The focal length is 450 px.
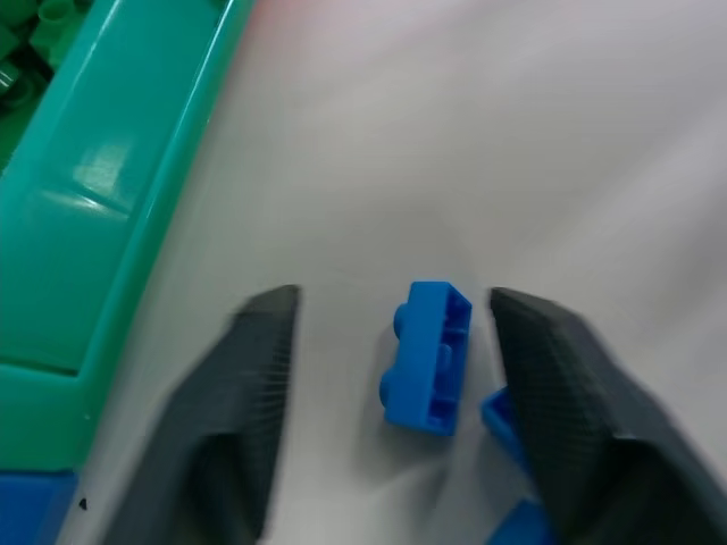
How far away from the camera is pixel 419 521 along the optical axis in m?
0.094

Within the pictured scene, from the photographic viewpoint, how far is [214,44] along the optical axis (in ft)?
0.451

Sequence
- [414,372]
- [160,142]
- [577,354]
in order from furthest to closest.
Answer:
[160,142] > [414,372] > [577,354]

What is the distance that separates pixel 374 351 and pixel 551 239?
0.169 ft

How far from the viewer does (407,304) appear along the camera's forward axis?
100 millimetres

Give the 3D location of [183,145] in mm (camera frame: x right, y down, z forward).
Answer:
(-51, -37, 127)

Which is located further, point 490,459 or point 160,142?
point 160,142

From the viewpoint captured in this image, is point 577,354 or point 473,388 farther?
point 473,388

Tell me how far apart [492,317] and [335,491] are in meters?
0.053

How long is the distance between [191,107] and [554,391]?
0.396ft

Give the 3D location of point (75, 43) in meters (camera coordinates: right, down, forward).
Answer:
(-0.070, -0.056, 0.108)

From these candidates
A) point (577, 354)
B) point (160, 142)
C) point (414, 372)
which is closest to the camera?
point (577, 354)

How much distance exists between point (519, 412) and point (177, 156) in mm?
109

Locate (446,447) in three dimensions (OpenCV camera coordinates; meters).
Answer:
(0.018, 0.038, 0.098)

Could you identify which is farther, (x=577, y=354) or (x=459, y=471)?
(x=459, y=471)

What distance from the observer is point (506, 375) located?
0.096 meters

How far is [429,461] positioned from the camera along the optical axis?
9.8 centimetres

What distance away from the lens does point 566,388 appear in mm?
66

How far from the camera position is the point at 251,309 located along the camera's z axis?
0.083 meters

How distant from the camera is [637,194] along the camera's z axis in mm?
111

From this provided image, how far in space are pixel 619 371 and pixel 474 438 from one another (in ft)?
0.127

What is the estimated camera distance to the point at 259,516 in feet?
0.228

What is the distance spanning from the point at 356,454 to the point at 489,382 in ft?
0.113
